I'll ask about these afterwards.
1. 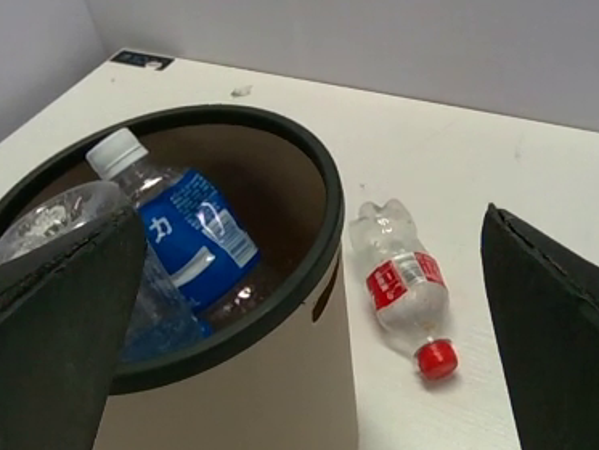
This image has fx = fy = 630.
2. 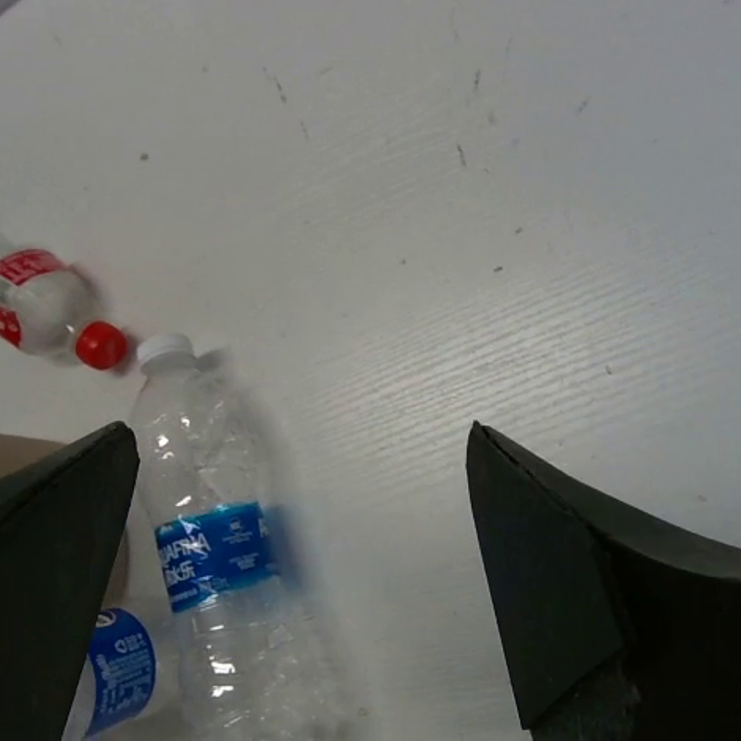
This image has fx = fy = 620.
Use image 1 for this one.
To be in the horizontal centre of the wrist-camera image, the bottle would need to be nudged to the left.
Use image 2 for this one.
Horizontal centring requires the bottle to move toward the right.
